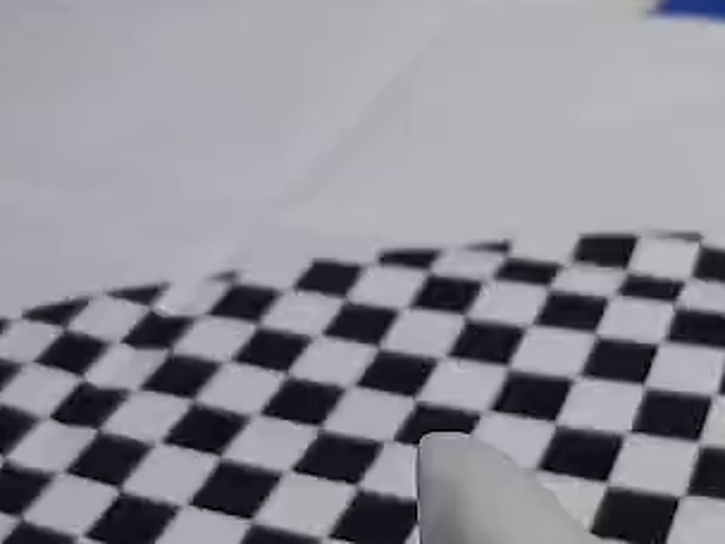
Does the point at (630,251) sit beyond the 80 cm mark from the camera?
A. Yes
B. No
B.
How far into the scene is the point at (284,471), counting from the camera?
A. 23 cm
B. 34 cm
B.
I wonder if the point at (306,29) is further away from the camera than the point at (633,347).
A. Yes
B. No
A.
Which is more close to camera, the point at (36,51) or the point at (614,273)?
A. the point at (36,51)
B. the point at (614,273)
B.
